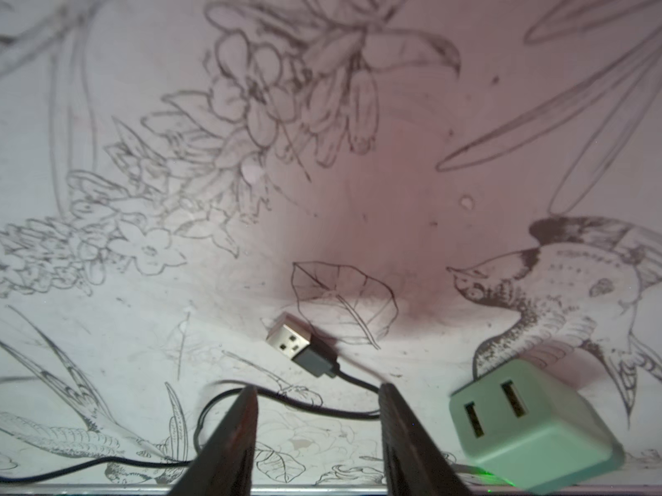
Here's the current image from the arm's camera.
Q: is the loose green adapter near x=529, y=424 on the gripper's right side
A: yep
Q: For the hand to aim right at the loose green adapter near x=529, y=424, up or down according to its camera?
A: down
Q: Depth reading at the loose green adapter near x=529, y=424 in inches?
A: about 4 inches
